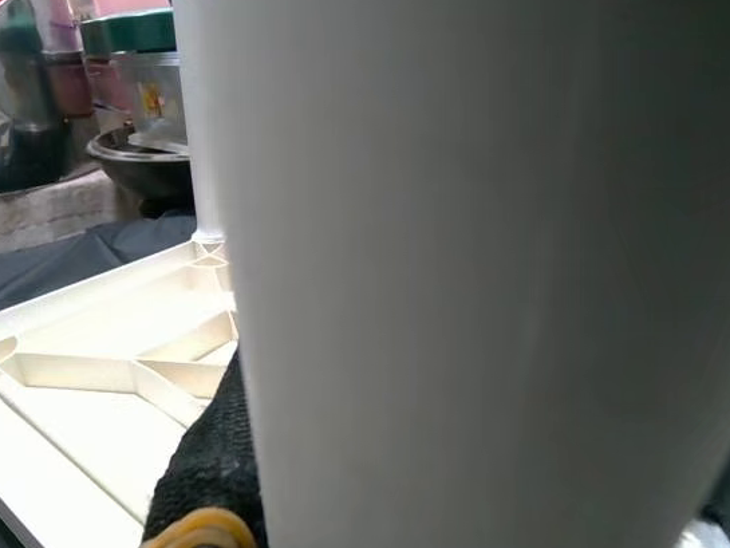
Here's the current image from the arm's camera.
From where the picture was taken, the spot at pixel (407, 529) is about 6.1 centimetres away.
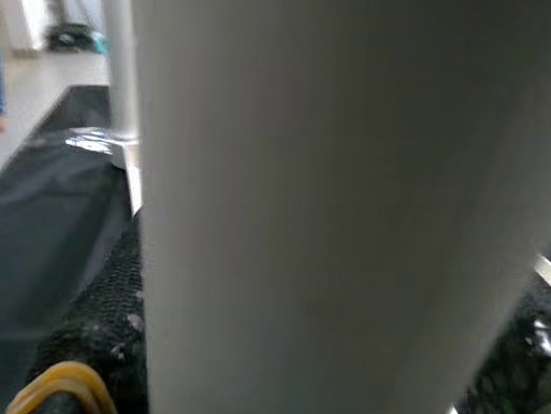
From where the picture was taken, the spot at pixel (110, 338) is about 6.4 centimetres away.
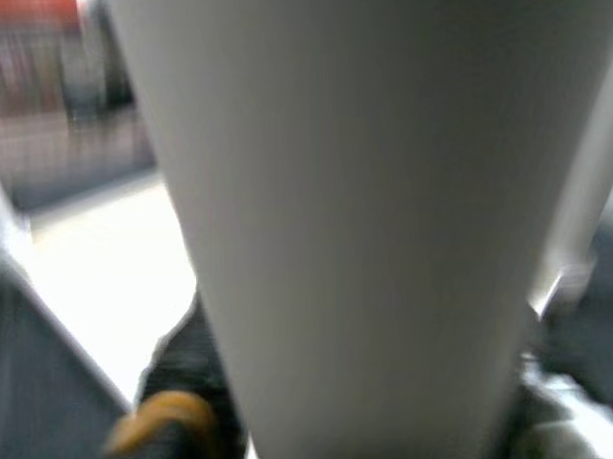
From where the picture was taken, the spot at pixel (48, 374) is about 33.9 centimetres away.
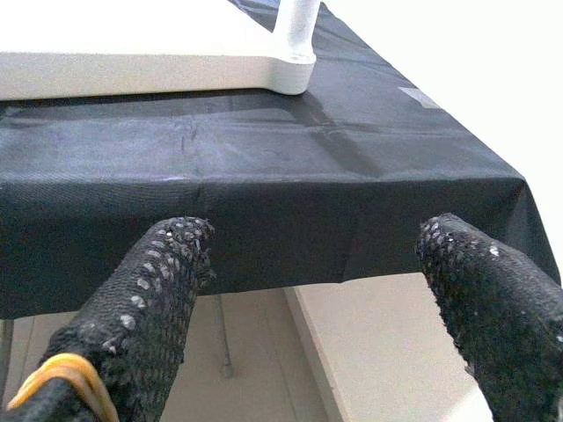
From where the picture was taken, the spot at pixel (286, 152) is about 29.7 centimetres away.
